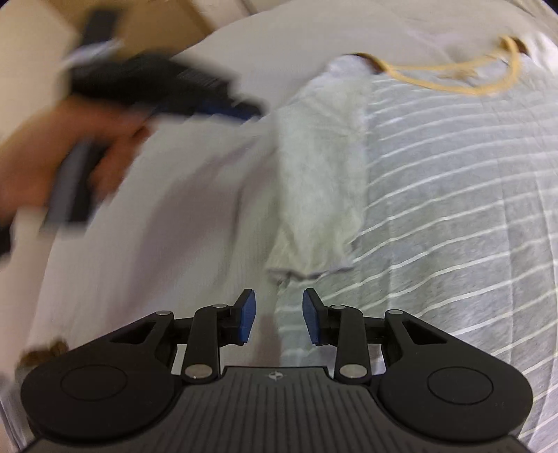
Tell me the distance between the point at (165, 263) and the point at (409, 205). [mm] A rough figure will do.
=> Approx. 231 mm
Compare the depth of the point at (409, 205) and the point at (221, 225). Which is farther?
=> The point at (221, 225)
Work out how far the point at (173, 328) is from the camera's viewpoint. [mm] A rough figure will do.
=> Approx. 85 mm
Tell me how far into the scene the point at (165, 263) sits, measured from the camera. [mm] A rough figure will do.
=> Approx. 252 mm
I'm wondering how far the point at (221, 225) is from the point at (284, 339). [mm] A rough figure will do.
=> Approx. 124 mm
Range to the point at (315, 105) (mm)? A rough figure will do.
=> Approx. 254 mm
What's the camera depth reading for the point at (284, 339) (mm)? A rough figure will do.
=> Approx. 161 mm
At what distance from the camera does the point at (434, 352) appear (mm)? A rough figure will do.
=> Approx. 58 mm
